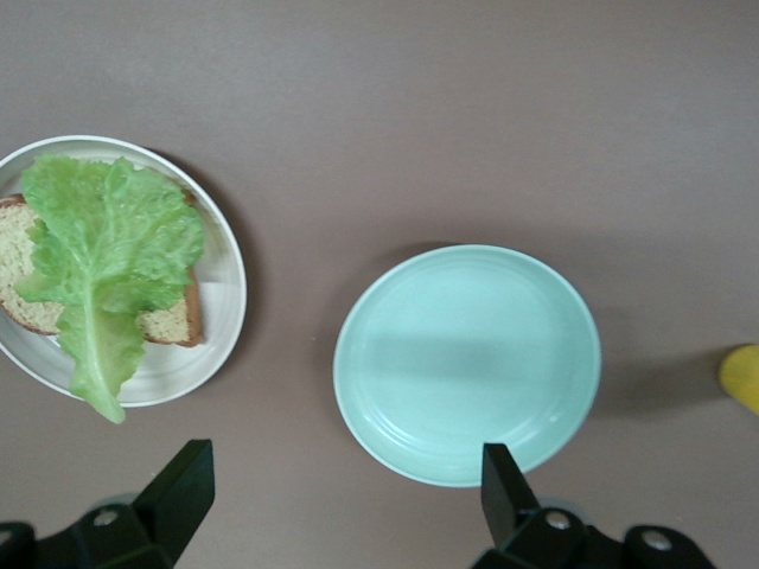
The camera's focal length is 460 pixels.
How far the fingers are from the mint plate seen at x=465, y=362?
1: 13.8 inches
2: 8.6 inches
2: 8.6 inches
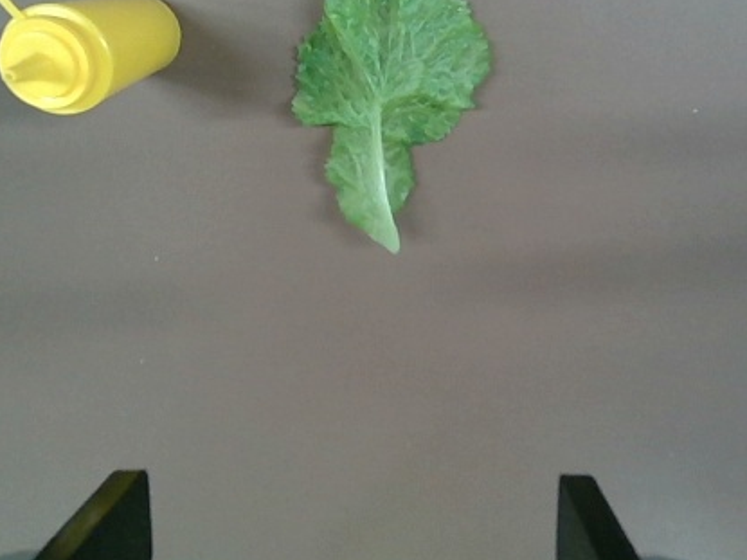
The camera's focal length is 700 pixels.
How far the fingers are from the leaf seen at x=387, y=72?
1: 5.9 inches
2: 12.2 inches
2: 12.2 inches
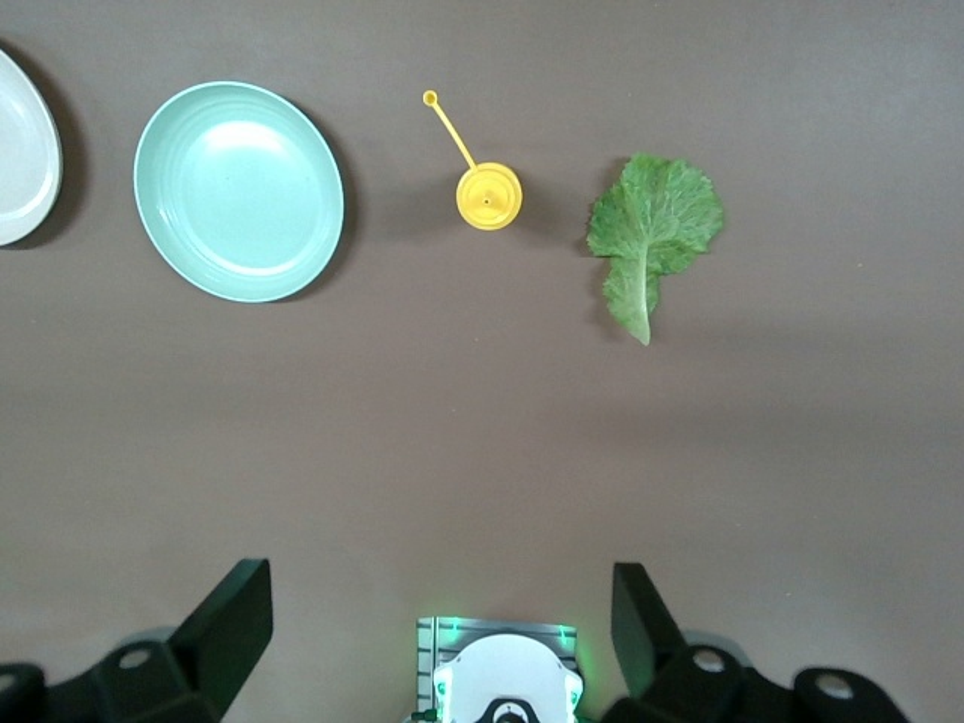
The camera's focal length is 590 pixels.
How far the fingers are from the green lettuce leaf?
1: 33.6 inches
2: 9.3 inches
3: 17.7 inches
3: 17.7 inches
